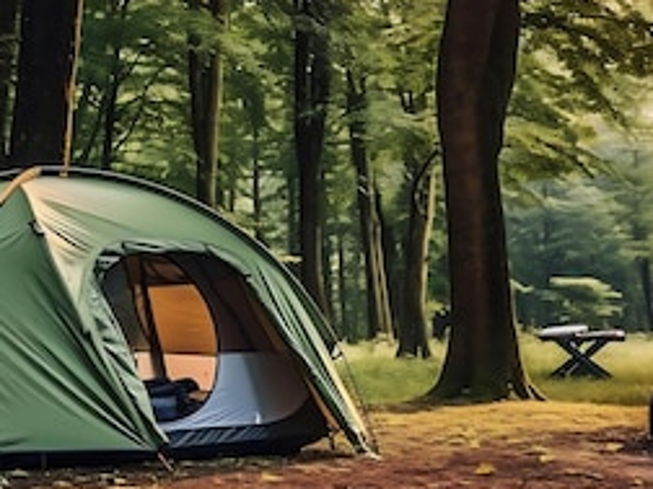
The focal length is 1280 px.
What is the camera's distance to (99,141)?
1203 inches

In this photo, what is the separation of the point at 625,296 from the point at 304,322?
54452mm

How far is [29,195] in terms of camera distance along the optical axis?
8838 millimetres

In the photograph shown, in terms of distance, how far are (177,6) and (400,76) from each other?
403 cm

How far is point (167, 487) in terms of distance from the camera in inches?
297

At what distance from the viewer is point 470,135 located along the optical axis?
528 inches

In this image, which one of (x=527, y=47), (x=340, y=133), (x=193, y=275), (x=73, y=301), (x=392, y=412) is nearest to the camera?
(x=73, y=301)

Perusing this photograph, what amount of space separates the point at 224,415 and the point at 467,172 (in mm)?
5096

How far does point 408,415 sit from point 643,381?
684 cm

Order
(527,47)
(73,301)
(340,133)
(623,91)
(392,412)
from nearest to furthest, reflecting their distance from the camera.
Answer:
1. (73,301)
2. (392,412)
3. (527,47)
4. (623,91)
5. (340,133)

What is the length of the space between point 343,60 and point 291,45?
5.71 feet

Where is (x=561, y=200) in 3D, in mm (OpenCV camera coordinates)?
(10646, -2007, 58163)

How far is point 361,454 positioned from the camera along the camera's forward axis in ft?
30.0

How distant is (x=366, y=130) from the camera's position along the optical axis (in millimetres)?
23656

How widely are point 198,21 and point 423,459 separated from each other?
1344 centimetres

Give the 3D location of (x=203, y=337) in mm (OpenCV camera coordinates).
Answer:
(-1049, 792, 10979)

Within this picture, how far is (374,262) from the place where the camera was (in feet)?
98.4

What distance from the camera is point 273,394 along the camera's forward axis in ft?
31.3

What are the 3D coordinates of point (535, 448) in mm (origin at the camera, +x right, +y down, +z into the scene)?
(1517, 1485, 9412)

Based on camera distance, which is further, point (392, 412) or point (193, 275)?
point (392, 412)

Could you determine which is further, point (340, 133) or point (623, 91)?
point (340, 133)

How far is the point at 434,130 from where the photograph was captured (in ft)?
75.6

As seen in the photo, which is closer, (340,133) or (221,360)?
(221,360)
